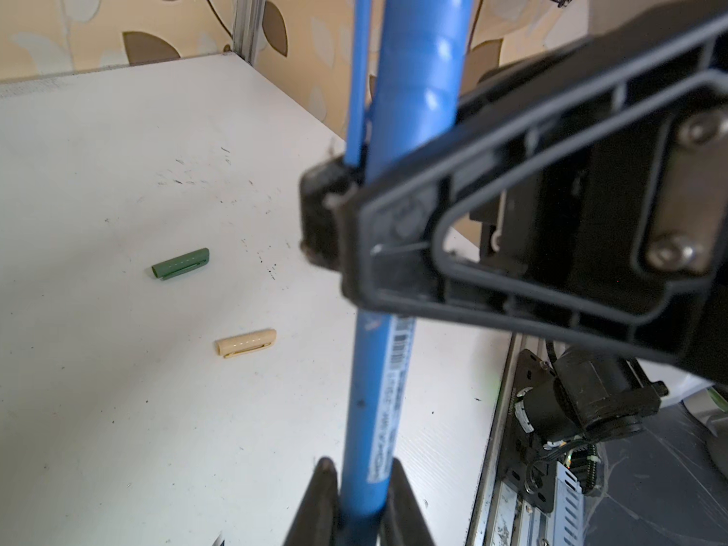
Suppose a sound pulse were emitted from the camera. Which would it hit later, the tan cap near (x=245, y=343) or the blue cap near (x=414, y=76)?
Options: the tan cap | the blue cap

the tan cap

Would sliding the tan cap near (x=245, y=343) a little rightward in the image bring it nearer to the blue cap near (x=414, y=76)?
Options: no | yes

yes

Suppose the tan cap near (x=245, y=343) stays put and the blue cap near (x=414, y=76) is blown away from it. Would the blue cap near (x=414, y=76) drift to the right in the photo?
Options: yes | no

yes

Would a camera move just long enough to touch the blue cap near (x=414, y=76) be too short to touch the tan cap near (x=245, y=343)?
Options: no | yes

yes

